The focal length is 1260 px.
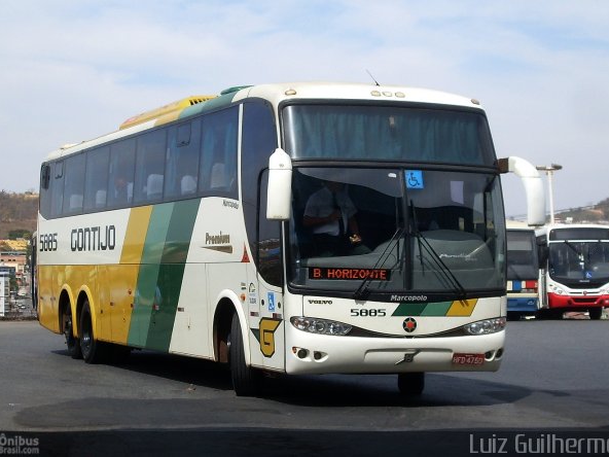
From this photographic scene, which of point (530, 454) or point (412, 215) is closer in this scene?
point (530, 454)

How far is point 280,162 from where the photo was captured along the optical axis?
12.7 meters

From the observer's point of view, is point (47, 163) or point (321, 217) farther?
point (47, 163)

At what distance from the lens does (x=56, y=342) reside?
85.7ft

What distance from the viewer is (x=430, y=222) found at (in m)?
13.4

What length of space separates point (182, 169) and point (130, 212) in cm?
226

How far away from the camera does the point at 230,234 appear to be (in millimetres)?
14666

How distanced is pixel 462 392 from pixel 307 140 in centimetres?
403

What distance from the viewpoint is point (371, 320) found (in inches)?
511

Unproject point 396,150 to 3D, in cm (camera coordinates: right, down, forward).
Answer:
(99, -83, 1355)

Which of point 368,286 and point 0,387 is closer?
point 368,286

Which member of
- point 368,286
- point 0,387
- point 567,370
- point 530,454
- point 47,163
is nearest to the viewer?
point 530,454

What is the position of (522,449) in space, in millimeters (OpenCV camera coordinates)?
(1714, 1738, 9950)

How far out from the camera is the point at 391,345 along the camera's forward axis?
12991 mm

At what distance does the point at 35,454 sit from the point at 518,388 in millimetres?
7996

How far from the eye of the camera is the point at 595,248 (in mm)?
40945

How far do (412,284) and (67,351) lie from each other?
36.7 ft

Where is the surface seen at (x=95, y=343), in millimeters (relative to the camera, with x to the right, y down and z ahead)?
(-3383, 1854, 20366)

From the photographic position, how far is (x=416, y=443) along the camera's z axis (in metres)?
10.3

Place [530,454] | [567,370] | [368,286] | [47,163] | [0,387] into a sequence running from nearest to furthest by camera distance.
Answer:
[530,454] < [368,286] < [0,387] < [567,370] < [47,163]

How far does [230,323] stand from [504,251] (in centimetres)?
347

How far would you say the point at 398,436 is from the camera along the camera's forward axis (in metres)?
10.7

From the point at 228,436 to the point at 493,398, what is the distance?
15.9 ft
